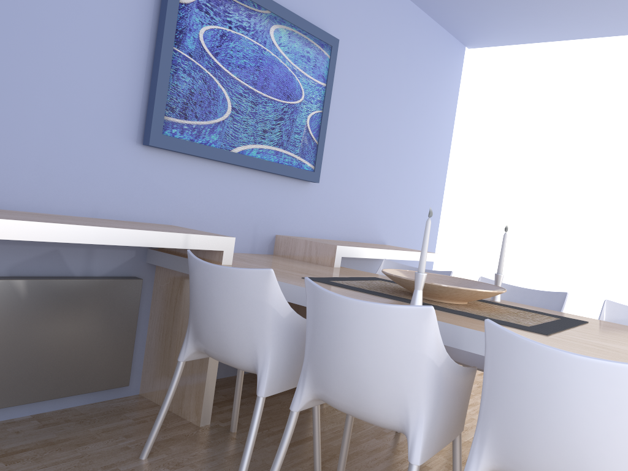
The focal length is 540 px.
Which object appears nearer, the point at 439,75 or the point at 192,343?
the point at 192,343

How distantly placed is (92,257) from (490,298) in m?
1.81

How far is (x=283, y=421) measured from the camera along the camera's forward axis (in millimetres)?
2579

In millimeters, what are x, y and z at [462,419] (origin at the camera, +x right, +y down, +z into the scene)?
(453, 562, 1663)

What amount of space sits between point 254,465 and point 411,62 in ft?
10.7

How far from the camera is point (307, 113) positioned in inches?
128

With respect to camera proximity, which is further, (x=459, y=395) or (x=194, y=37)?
(x=194, y=37)

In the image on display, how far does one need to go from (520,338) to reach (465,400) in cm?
51

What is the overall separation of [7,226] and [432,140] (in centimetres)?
368

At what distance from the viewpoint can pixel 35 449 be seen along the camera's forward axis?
1.98 metres

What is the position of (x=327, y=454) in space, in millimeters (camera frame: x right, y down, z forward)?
(55, 918, 2278)

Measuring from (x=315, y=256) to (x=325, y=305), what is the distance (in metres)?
1.51

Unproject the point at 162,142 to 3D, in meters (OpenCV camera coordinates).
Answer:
(-0.70, -0.43, 2.49)

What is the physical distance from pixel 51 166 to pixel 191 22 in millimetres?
930

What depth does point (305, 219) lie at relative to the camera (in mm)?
3475

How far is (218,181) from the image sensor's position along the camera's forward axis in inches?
113

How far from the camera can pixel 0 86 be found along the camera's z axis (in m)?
2.00

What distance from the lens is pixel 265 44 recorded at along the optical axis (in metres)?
2.91

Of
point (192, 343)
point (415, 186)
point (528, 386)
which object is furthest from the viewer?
point (415, 186)

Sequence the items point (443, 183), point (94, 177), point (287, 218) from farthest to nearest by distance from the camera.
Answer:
1. point (443, 183)
2. point (287, 218)
3. point (94, 177)

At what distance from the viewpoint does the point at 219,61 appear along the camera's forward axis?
8.82ft

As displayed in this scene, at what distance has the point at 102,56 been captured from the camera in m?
2.29

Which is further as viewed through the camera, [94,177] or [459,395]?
[94,177]
